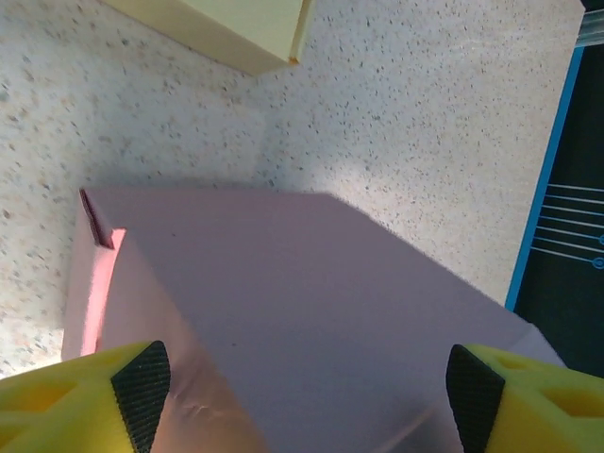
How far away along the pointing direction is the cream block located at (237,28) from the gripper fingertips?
141 mm.
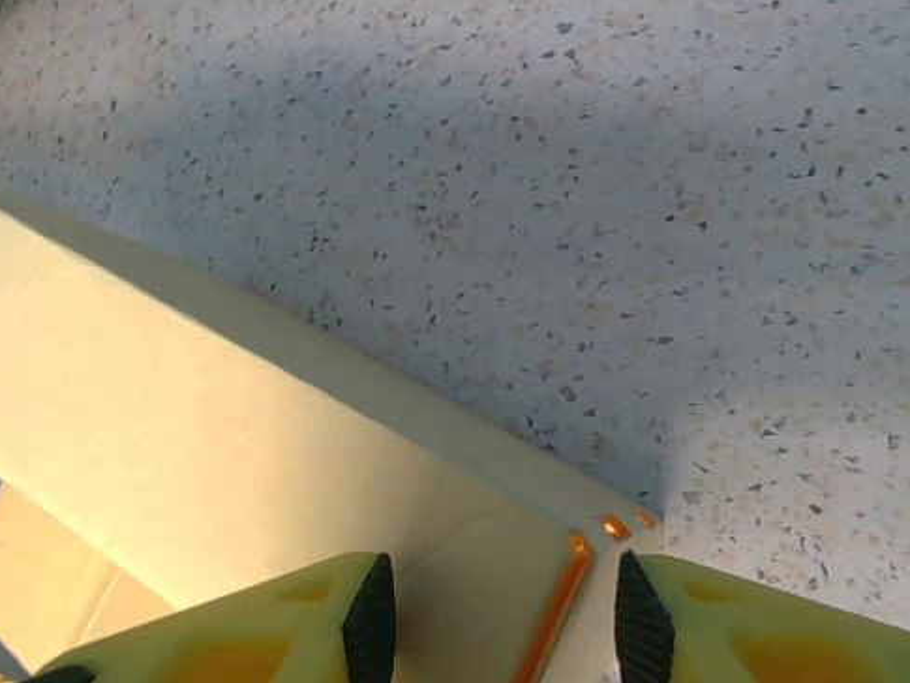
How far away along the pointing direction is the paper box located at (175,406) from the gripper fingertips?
25 mm.
